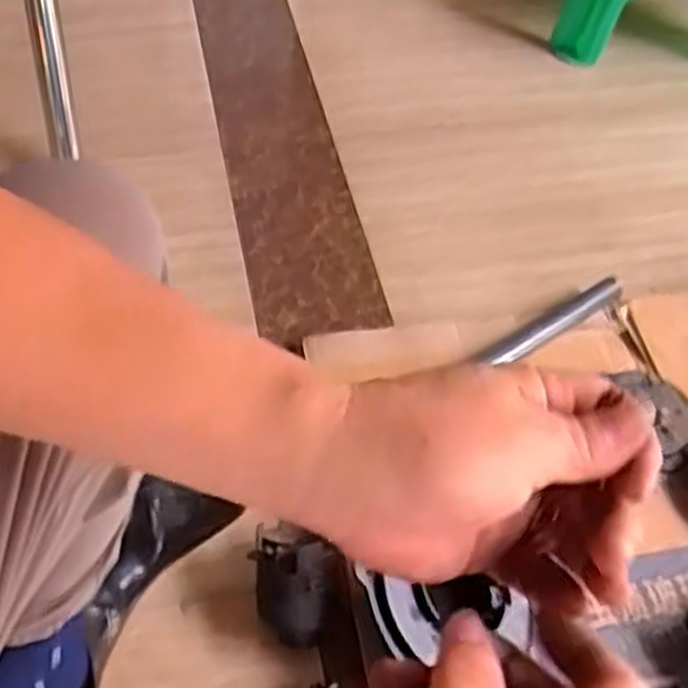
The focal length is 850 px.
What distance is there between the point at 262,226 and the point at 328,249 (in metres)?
0.090

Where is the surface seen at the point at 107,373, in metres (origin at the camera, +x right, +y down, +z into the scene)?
(-0.086, 0.010, 0.309)

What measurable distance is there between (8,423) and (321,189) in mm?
784

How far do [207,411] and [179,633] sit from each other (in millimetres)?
519

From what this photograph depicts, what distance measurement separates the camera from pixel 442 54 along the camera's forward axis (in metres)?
1.298

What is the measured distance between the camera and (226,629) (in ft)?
2.532

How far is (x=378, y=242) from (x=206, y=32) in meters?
0.535

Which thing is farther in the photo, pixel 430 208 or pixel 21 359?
pixel 430 208

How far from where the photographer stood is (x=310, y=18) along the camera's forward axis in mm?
1309

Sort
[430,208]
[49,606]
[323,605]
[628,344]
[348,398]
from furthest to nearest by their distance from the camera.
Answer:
1. [430,208]
2. [628,344]
3. [323,605]
4. [49,606]
5. [348,398]

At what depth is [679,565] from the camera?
32.73 inches

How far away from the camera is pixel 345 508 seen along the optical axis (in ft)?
1.016

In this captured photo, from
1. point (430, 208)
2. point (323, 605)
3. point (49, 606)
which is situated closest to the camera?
point (49, 606)

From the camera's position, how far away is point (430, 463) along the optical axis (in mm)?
296

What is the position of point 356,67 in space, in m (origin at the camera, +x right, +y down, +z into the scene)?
(0.020, -0.420, 1.246)

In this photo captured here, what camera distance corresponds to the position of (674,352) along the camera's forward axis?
0.979 meters

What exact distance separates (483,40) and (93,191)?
106.7 cm

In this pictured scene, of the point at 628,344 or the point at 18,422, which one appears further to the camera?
the point at 628,344

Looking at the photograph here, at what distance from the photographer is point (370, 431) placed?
0.300 m

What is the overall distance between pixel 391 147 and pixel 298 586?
0.652 metres

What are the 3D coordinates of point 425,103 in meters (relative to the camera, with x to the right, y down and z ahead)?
(0.120, -0.354, 1.225)

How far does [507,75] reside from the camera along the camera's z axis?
4.155 feet

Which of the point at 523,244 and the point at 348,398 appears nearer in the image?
the point at 348,398
